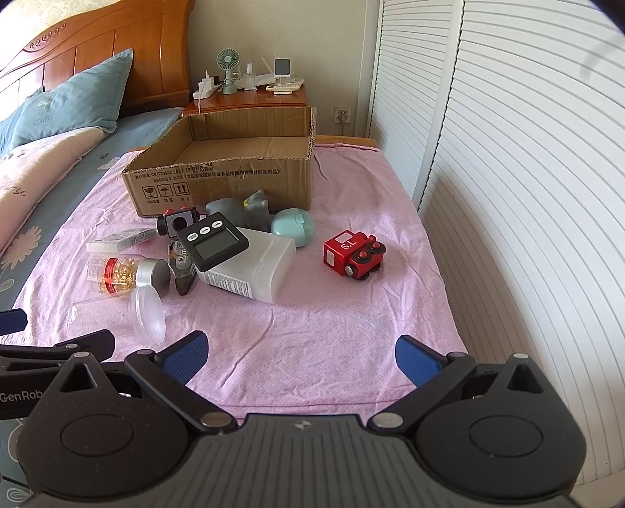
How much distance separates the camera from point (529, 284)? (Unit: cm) 34.6
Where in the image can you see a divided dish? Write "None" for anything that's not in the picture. None
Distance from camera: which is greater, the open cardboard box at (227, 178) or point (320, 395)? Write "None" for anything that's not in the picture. open cardboard box at (227, 178)
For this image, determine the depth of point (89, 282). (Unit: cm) 29.3
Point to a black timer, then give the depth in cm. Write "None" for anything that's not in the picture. (213, 242), 26.1 centimetres
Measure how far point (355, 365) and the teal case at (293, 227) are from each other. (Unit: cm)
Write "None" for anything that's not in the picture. 16.6
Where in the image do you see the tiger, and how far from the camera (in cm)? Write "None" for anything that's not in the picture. None
